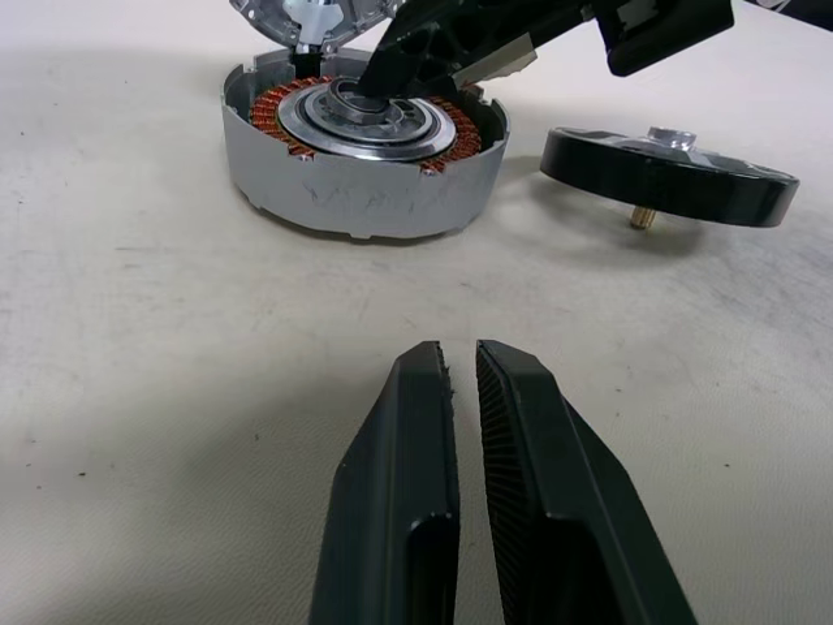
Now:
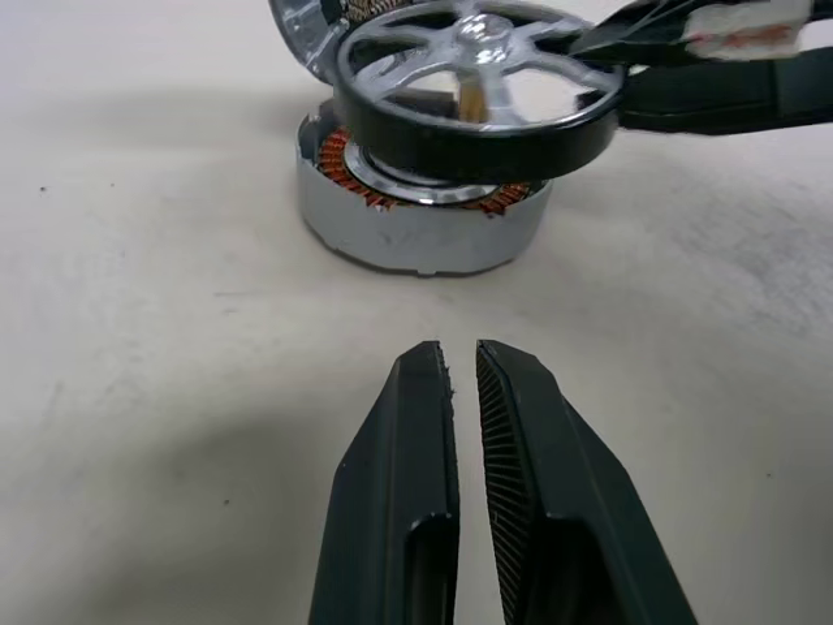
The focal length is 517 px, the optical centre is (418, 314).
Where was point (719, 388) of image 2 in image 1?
[678, 371]
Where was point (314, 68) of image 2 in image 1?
[250, 14]
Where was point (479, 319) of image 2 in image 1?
[420, 290]
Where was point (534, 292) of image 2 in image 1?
[482, 264]
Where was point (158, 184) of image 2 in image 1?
[69, 135]
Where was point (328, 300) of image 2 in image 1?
[248, 262]
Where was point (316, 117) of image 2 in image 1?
[252, 69]
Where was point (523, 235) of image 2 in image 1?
[472, 201]
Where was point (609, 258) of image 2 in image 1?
[566, 234]
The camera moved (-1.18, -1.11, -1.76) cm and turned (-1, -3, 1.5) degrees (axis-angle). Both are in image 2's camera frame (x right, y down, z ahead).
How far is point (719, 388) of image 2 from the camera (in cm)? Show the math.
In image 1: (678, 371)
Lens distortion: small
Without the rotation = (678, 371) rotated by (1, 3, -1.5) degrees = (714, 356)
Shift in y = 356 - 388 = -32 px
Pixels from centre = 356 - 314 = 42 px
Depth = (focal length · move down - pixels from centre · move ahead) / shift = (517 · (-1.11) - 42 · (-1.76)) / (-32) = (-573.87 - (-73.92)) / (-32) = -499.95 / (-32) = 15.6 cm
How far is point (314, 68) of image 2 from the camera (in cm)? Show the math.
In image 1: (250, 14)
Lens distortion: small
Without the rotation = (250, 14) rotated by (1, 3, -1.5) degrees = (270, 11)
Shift in y = 11 - 68 = -57 px
Pixels from centre = 11 - 314 = -303 px
Depth = (focal length · move down - pixels from centre · move ahead) / shift = (517 · (-1.11) - (-303) · (-1.76)) / (-57) = (-573.87 - 533.28) / (-57) = -1107.15 / (-57) = 19.4 cm
